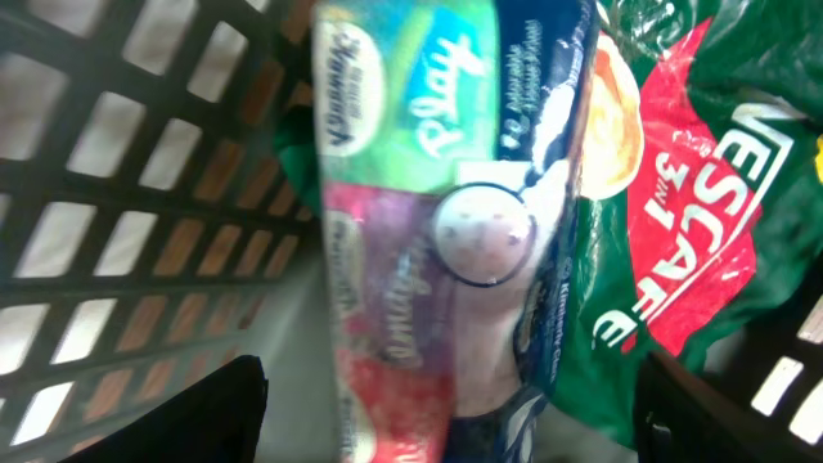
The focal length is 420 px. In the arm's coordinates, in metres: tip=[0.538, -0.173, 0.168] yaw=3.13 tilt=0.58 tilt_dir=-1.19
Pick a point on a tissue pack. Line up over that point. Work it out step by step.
Tissue pack: pixel (437, 219)
Spot straight below the gripper: (434, 353)
Error right in the image: about 0.004 m
Error up in the image: about 0.038 m
Image right, in the arm's axes = (cos(yaw), sin(yaw)) = (cos(3.13), sin(3.13)) = (-1.000, 0.012)
Image up, in the arm's axes = (-sin(yaw), cos(yaw)) = (-0.012, -1.000)
Move = error right * image right + error up * image up = 0.004 * (-1.000, 0.012) + 0.038 * (-0.012, -1.000) = (-0.004, -0.038) m
New position = tip + move = (0.538, -0.173) + (-0.004, -0.038) = (0.534, -0.211) m
Distance to move = sqrt((-0.004)^2 + (-0.038)^2) = 0.038 m
Already lined up (within 0.02 m)? 0.038 >= 0.02, so no
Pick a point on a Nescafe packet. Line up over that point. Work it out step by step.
Nescafe packet: pixel (682, 193)
Spot straight below the gripper: (434, 353)
Error right in the image: about 0.084 m
Error up in the image: about 0.054 m
Image right, in the arm's axes = (cos(yaw), sin(yaw)) = (cos(3.13), sin(3.13)) = (-1.000, 0.012)
Image up, in the arm's axes = (-sin(yaw), cos(yaw)) = (-0.012, -1.000)
Move = error right * image right + error up * image up = 0.084 * (-1.000, 0.012) + 0.054 * (-0.012, -1.000) = (-0.085, -0.053) m
New position = tip + move = (0.538, -0.173) + (-0.085, -0.053) = (0.453, -0.226) m
Distance to move = sqrt((-0.085)^2 + (-0.053)^2) = 0.100 m
Already lined up (within 0.02 m)? 0.100 >= 0.02, so no
